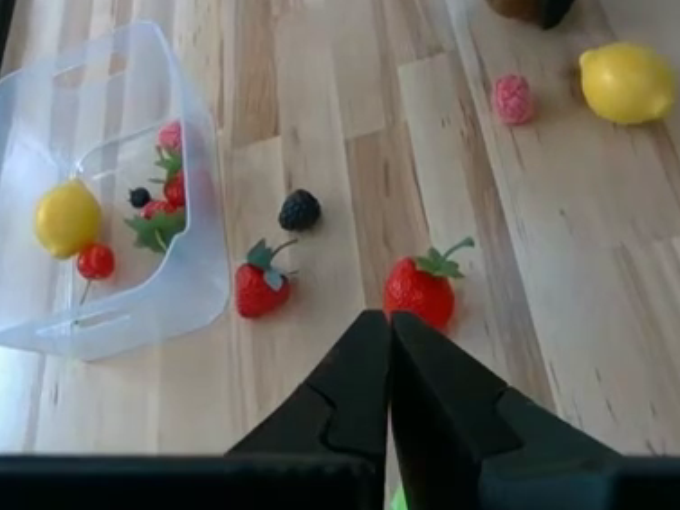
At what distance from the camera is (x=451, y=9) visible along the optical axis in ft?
1.299

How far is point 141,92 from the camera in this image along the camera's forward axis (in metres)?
0.457

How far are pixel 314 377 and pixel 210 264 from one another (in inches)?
10.84

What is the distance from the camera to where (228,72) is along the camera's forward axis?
1.430 feet

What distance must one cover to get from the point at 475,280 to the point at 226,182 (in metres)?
0.181

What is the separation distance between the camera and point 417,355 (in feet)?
0.276

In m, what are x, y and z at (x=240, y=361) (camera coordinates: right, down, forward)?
(-0.057, 0.061, 0.338)

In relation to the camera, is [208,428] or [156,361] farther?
[156,361]

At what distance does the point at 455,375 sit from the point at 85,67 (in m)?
0.458

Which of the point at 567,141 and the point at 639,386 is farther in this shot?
the point at 567,141

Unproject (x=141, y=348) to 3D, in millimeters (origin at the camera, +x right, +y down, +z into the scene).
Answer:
(-123, 58, 363)

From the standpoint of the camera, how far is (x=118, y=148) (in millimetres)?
437

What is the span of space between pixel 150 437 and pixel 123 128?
236 millimetres

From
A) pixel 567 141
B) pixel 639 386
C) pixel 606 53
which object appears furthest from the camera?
pixel 567 141

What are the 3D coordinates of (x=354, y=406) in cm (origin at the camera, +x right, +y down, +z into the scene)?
(0.2, 1.7, 6.8)

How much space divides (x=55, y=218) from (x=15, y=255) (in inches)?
2.17

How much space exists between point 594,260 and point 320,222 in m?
0.157

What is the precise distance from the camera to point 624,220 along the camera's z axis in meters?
0.303

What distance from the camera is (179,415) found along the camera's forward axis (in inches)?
13.23

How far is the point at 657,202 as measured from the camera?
0.302 m

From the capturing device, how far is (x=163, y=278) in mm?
305

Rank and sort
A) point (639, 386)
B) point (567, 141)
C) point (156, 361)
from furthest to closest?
1. point (156, 361)
2. point (567, 141)
3. point (639, 386)

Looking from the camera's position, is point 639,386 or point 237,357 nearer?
point 639,386
